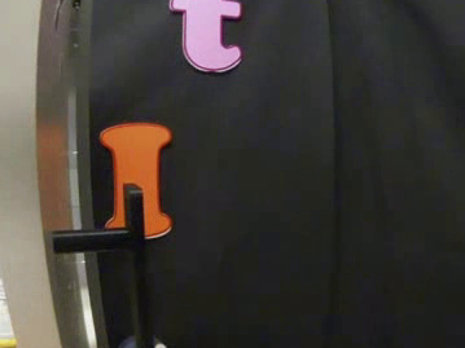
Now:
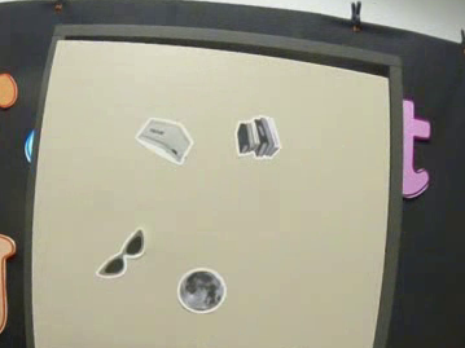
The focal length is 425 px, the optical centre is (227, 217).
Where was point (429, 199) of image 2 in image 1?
[242, 75]
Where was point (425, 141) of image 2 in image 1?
[235, 20]
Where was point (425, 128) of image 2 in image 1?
[234, 8]
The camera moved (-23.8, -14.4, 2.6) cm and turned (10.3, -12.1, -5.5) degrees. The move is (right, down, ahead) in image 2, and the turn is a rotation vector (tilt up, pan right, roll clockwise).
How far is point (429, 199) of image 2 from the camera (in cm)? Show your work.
Match in image 1: (242, 75)
Lens distortion: too large to triangulate
Depth by eye ~ 101.6 cm
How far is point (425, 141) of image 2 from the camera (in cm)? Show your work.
Match in image 1: (235, 20)
Lens distortion: too large to triangulate
Depth by eye ~ 102.8 cm
